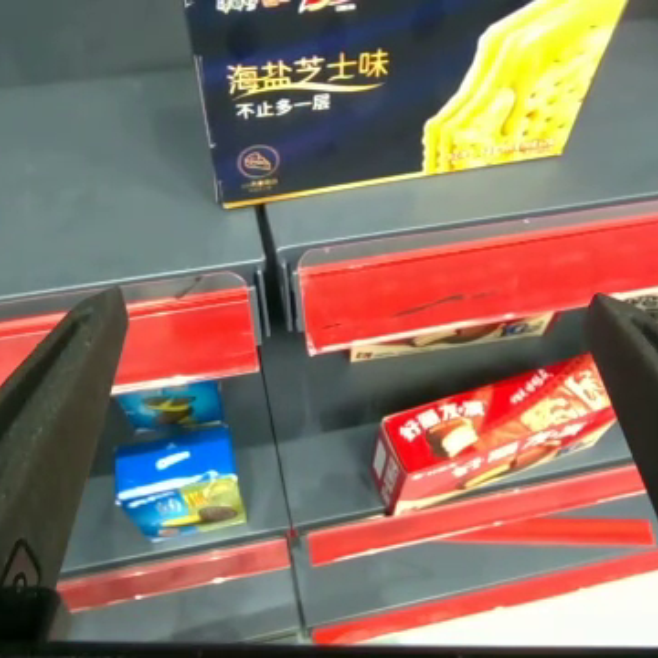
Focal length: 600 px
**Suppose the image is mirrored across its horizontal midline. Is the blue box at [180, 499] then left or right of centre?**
left

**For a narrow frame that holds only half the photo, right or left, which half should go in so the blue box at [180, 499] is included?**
left

